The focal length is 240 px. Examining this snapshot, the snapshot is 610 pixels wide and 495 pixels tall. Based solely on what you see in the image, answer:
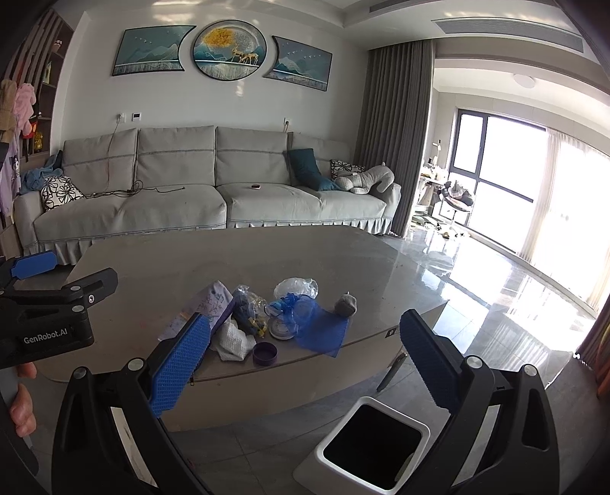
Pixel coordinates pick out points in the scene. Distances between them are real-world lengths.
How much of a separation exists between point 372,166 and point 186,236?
2.431m

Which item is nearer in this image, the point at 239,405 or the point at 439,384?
the point at 439,384

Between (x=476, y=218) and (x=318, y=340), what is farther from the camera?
(x=476, y=218)

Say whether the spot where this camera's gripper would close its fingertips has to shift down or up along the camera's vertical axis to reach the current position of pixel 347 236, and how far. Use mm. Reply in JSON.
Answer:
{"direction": "up", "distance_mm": 99}

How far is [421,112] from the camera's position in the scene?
1.923 meters

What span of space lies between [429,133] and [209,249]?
13.457 ft

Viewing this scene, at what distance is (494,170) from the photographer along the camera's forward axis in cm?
272.1

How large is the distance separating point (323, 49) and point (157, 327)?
3.074m

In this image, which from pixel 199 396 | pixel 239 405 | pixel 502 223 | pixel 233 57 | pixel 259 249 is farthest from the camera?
pixel 502 223

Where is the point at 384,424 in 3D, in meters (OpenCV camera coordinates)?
(0.187, 0.409, 0.415)

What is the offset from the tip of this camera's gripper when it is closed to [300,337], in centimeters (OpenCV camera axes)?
(-0.9, 13.9, 32.3)

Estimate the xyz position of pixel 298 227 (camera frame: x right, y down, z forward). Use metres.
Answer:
(-0.029, -0.102, 1.058)

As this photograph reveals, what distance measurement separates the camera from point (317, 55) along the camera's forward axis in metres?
2.035

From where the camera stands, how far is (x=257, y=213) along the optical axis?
1.573m

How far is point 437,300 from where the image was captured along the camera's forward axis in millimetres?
644

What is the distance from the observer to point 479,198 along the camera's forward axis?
3.069 metres

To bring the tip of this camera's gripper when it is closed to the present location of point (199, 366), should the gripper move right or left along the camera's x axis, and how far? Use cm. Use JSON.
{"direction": "left", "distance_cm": 18.3}

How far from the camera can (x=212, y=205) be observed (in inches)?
56.44

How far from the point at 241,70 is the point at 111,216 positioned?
1.850 m

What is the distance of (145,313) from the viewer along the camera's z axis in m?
0.423

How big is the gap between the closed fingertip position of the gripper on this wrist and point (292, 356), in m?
0.323

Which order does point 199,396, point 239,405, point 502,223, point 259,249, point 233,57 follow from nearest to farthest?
point 199,396 < point 239,405 < point 259,249 < point 233,57 < point 502,223

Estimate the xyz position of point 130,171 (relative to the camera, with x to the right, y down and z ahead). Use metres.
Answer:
(-1.451, -0.663, 1.478)

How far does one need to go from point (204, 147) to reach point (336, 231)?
1510 millimetres

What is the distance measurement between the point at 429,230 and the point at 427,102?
6.197ft

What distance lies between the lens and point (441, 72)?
93.01 inches

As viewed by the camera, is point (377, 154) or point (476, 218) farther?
point (476, 218)
